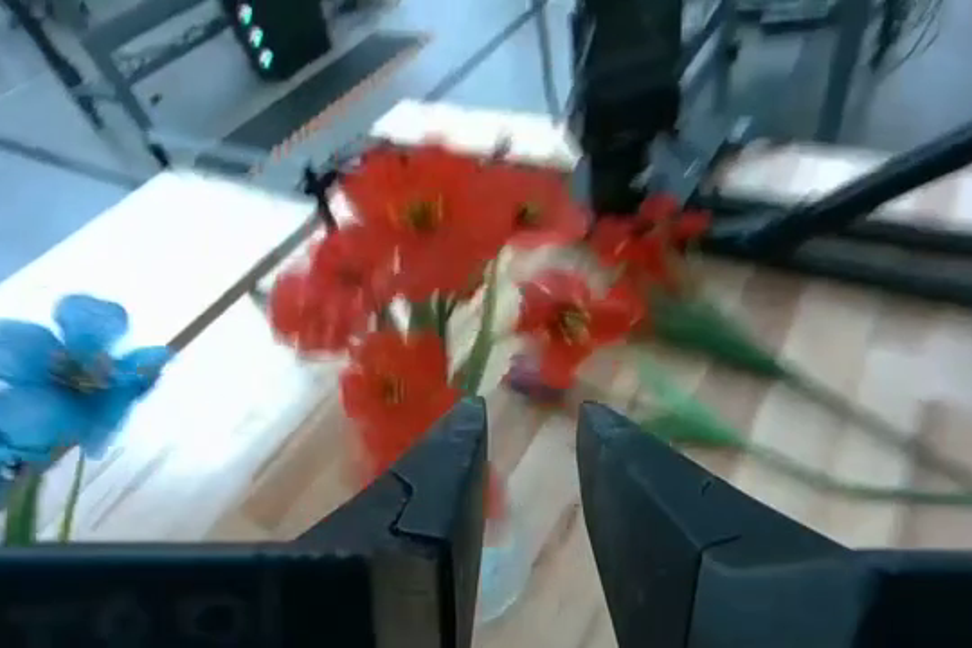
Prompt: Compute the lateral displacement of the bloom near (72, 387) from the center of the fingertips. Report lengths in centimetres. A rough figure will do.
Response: left 10

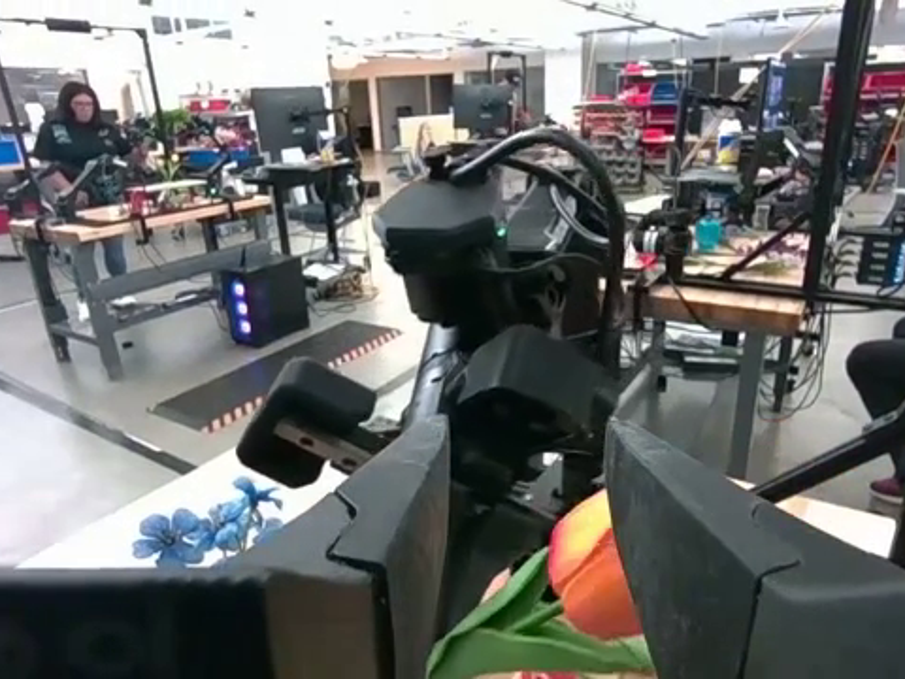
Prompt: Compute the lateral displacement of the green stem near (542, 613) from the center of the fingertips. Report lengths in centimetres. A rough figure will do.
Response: right 2

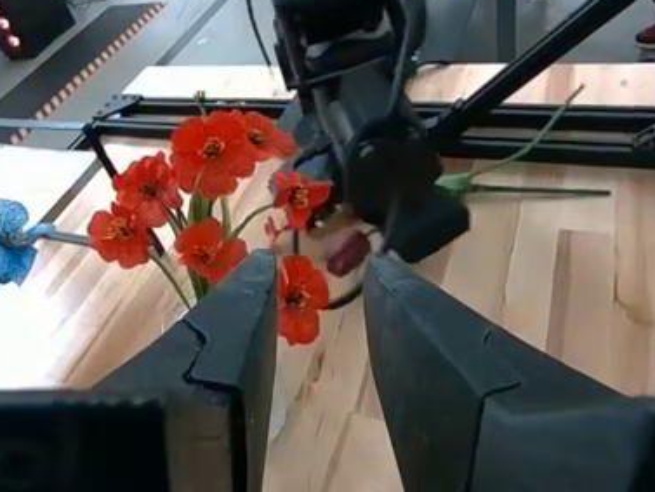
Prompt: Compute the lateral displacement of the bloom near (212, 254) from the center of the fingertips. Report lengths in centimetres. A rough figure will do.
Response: left 4

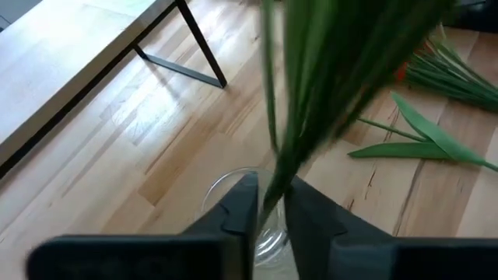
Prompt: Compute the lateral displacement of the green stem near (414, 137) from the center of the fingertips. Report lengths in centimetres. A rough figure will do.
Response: right 15

